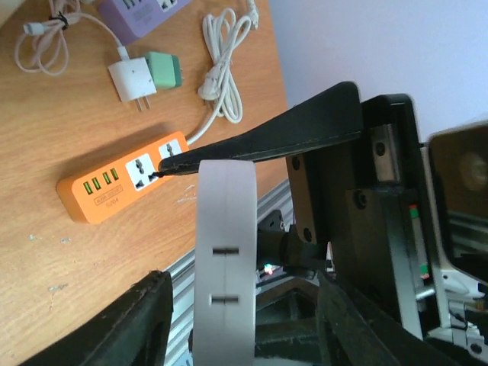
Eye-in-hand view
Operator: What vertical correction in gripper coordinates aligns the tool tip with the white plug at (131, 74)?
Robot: Move the gripper 0.034 metres up.
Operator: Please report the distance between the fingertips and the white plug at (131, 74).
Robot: Around 0.309 metres to the white plug at (131, 74).
